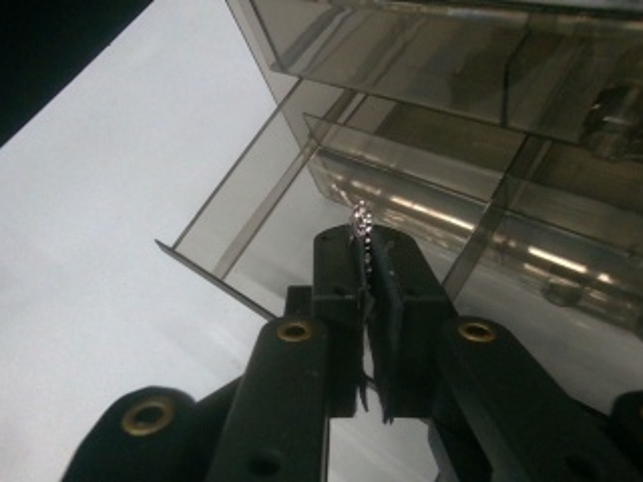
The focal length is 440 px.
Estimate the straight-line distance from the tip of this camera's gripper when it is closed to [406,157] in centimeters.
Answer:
4.7

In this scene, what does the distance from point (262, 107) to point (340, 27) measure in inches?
6.01

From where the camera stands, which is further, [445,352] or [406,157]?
[406,157]

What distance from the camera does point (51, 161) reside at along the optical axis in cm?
29.5

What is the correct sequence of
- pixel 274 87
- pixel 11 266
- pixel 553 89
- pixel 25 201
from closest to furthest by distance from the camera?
1. pixel 553 89
2. pixel 274 87
3. pixel 11 266
4. pixel 25 201

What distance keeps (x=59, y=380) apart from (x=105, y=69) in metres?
0.250

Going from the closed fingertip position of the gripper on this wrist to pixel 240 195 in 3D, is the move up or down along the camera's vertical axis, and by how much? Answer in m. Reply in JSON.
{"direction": "up", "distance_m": 0.021}

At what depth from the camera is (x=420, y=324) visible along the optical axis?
7.6cm

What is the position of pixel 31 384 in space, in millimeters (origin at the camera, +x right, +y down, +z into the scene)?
(-136, 67, 201)

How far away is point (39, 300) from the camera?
229 mm

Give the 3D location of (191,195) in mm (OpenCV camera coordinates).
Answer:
(-70, -24, 234)

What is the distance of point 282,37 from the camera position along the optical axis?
0.415 ft

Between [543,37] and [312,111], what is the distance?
0.078m

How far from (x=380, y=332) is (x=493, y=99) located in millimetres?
59

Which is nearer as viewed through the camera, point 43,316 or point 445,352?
point 445,352

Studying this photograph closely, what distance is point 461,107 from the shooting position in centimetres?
10.7

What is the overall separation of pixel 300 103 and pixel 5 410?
0.637ft

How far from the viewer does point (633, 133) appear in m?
0.079

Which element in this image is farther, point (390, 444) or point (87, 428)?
point (87, 428)

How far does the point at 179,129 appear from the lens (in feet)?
0.879

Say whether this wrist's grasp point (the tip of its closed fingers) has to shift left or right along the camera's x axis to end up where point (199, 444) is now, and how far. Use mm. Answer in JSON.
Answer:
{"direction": "left", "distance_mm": 23}

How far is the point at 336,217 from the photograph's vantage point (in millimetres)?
197

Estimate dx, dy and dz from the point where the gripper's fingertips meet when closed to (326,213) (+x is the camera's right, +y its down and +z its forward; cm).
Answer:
(-0.5, -1.9, 8.8)

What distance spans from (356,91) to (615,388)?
11.9 cm

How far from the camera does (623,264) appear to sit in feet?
0.386

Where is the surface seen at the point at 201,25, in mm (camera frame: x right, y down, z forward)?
(-90, -163, 327)

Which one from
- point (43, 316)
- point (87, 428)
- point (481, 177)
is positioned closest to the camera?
point (481, 177)
